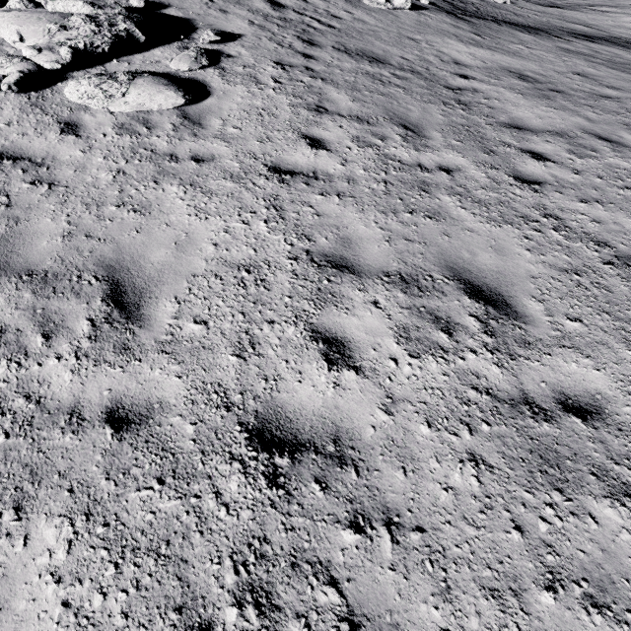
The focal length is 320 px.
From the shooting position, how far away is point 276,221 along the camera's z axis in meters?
4.32

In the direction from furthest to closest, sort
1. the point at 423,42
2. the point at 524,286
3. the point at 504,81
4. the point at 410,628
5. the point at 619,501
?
the point at 423,42
the point at 504,81
the point at 524,286
the point at 619,501
the point at 410,628

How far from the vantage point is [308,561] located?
85.5 inches

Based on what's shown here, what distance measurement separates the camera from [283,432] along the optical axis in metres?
2.72

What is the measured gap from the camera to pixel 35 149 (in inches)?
195

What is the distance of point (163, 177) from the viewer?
4805mm

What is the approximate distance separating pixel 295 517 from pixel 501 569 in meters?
1.46

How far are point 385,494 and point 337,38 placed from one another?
11.7 meters

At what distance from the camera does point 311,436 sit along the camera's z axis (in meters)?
2.71

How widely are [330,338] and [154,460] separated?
189cm

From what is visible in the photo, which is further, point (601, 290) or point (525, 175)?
point (525, 175)

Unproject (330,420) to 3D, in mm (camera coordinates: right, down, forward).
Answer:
(136, 931, 2799)

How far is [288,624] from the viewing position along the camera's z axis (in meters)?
1.97

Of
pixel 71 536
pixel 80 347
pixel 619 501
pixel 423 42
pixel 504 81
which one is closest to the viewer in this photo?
pixel 71 536

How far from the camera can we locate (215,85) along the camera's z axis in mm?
6590

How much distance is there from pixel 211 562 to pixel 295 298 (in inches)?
94.8

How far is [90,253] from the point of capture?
386cm

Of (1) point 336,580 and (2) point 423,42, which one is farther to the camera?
(2) point 423,42

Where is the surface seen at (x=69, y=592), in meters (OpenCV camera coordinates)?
(-1.60, 1.80, 2.05)

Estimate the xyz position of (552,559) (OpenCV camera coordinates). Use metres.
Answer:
(1.66, 1.71, 2.21)

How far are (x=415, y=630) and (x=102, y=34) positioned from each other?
34.7 feet

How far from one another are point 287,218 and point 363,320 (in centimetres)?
192

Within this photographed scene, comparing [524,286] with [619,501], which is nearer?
[619,501]
